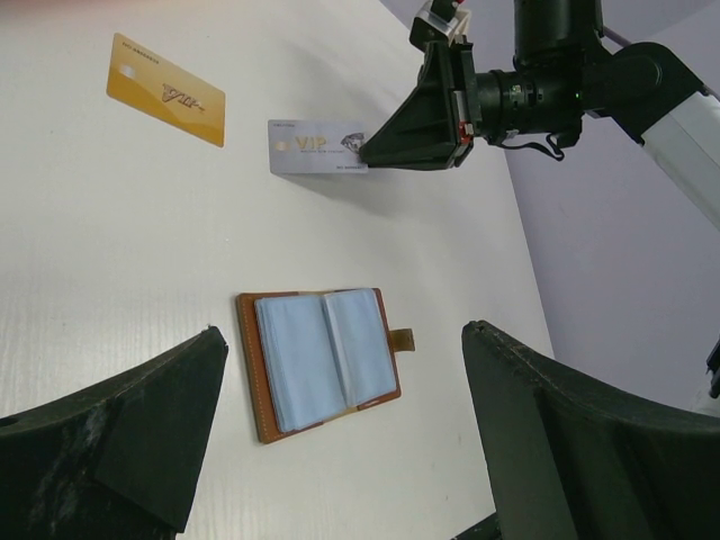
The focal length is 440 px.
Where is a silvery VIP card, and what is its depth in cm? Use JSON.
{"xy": [306, 146], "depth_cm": 40.4}
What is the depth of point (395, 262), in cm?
47.7
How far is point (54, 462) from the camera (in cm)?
6.7
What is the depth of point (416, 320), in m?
0.480
